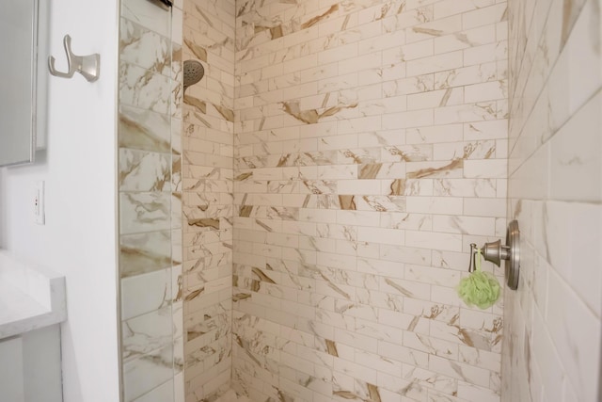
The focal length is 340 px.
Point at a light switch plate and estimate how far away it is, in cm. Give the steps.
Location: (39, 203)
Endpoints: (39, 180), (39, 224)
Apparent size = 224 − 180 = 44 px
Physical size ≈ 12.0 cm
Depth = focal length × physical size / apparent size = 340 × 12.0 / 44 = 92.7 cm
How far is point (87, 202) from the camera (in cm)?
75.6
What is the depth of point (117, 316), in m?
0.697
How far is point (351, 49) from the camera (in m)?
1.303
